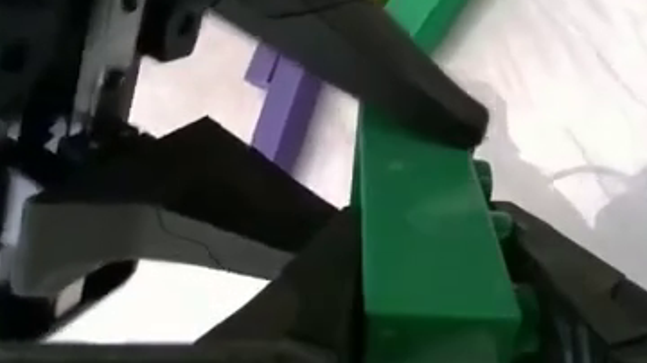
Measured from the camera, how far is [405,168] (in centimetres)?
10.1

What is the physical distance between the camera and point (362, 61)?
104mm

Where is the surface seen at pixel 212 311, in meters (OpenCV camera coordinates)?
(-0.059, 0.070, 0.323)

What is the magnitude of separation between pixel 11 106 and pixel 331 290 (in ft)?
0.30

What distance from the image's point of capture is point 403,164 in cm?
10.1

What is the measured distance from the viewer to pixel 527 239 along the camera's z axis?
0.09 metres

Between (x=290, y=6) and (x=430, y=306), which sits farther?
(x=290, y=6)

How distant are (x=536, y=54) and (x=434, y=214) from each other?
0.548 feet

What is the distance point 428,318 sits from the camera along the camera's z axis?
74 millimetres

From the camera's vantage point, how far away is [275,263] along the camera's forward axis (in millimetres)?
128

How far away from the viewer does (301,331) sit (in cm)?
6.4

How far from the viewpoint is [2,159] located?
0.13 meters

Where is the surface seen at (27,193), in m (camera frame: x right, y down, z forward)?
(-0.065, 0.002, 0.132)

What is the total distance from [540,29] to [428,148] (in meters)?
0.16

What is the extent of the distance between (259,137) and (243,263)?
0.630 feet

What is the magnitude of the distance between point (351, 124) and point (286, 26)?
0.19m

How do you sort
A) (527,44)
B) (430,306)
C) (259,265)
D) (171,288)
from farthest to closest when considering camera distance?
(171,288)
(527,44)
(259,265)
(430,306)

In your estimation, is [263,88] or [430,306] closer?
[430,306]

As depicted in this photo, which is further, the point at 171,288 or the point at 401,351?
the point at 171,288

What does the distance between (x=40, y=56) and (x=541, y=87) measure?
0.584 ft

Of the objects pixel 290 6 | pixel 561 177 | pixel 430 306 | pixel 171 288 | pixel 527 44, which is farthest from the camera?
pixel 171 288

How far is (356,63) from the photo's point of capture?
4.12 inches

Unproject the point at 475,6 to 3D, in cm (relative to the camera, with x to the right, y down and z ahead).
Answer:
(7.1, -8.1, 26.1)
